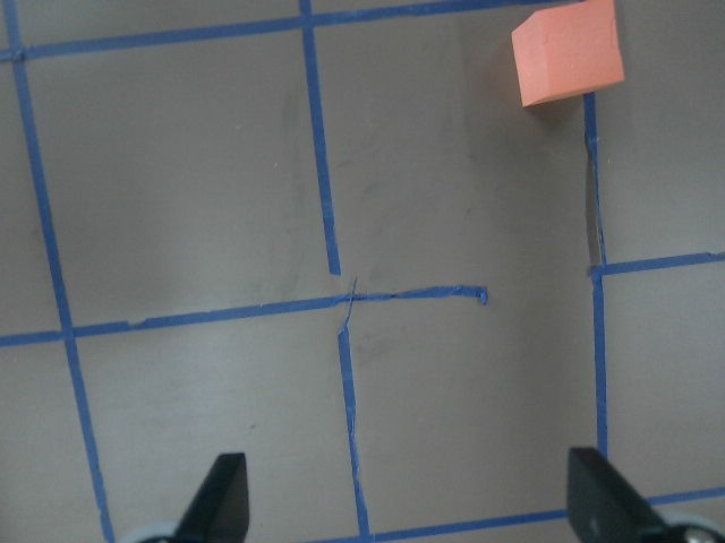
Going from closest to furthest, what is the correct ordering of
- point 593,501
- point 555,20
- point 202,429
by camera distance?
1. point 593,501
2. point 555,20
3. point 202,429

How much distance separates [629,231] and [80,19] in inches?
19.82

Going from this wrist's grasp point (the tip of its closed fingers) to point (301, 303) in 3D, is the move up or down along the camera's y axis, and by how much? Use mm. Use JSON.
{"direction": "up", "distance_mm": 30}

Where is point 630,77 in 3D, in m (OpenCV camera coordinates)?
(0.230, -0.170, 0.453)

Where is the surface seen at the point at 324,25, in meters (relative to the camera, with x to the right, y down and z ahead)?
(-0.033, -0.206, 0.437)

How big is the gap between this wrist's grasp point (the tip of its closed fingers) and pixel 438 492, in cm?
38.8

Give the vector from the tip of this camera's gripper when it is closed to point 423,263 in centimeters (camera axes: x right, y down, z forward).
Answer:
(4.1, -6.7, 31.2)

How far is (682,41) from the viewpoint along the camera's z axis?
1.475ft

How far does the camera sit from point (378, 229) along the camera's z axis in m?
0.466

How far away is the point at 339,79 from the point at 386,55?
4.5 centimetres

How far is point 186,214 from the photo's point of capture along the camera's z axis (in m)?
0.458

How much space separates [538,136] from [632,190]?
0.099 meters

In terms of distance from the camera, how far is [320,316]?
0.478 metres

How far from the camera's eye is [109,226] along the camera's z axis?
1.501 ft

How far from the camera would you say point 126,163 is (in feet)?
1.474

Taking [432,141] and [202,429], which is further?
[202,429]

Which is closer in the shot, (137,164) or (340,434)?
(137,164)

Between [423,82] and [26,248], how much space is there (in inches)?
14.68

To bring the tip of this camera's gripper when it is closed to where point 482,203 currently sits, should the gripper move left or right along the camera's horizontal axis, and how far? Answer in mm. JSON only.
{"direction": "right", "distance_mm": 92}

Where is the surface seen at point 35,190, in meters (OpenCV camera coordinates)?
(-0.282, -0.071, 0.450)

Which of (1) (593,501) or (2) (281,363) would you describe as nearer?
(1) (593,501)

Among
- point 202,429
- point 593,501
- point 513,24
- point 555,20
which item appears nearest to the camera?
point 593,501

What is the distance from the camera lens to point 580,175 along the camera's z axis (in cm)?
46.5

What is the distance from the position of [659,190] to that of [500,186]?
14.5cm

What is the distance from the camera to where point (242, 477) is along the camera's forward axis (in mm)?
142

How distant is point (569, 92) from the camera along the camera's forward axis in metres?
0.399

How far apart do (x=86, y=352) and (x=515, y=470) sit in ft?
1.369
